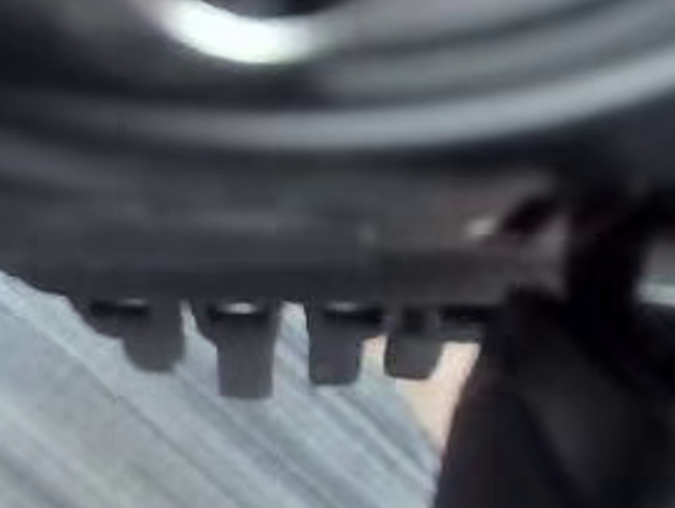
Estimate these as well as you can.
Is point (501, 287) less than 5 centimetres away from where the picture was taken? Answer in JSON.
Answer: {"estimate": false}
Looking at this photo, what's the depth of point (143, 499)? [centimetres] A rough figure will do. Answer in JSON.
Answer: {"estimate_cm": 53}
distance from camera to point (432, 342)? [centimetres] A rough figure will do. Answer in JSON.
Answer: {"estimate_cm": 12}
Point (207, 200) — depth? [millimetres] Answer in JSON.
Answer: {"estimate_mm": 55}
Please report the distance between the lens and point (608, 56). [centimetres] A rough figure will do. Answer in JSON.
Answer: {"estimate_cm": 5}
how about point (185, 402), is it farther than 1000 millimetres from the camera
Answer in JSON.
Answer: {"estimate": false}
